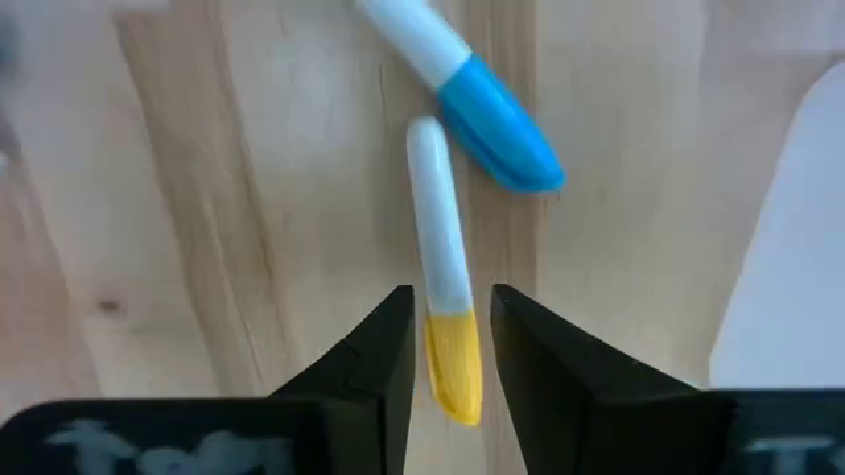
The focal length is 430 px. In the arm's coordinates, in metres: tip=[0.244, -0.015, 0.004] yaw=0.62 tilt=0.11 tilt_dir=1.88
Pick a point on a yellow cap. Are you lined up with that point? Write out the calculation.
Yellow cap: at (454, 363)
Spot straight below the gripper: (458, 302)
Gap right in the picture: about -0.001 m
Gap up in the picture: about -0.017 m
Picture right, in the arm's axes = (cos(yaw), sin(yaw)) = (cos(0.62), sin(0.62)) = (0.814, 0.581)
Picture up, in the arm's axes = (-sin(yaw), cos(yaw)) = (-0.581, 0.814)
Move = gap right * picture right + gap up * picture up = -0.001 * (0.814, 0.581) + (-0.017) * (-0.581, 0.814) = (0.009, -0.014) m
Target = tip + move = (0.244, -0.015) + (0.009, -0.014) = (0.253, -0.029) m
Length of the move = sqrt(0.009^2 + (-0.014)^2) = 0.017 m
Lined up (within 0.02 m)? 0.017 < 0.02, so yes
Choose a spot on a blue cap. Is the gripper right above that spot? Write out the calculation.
Blue cap: at (462, 85)
Spot straight below the gripper: (458, 302)
Gap right in the picture: about 0.000 m
Gap up in the picture: about 0.054 m
Picture right, in the arm's axes = (cos(yaw), sin(yaw)) = (cos(0.62), sin(0.62)) = (0.814, 0.581)
Picture up, in the arm's axes = (-sin(yaw), cos(yaw)) = (-0.581, 0.814)
Move = gap right * picture right + gap up * picture up = 0.000 * (0.814, 0.581) + 0.054 * (-0.581, 0.814) = (-0.031, 0.044) m
Target = tip + move = (0.244, -0.015) + (-0.031, 0.044) = (0.213, 0.029) m
Length of the move = sqrt((-0.031)^2 + 0.044^2) = 0.054 m
Lined up (within 0.02 m)? 0.054 >= 0.02, so no
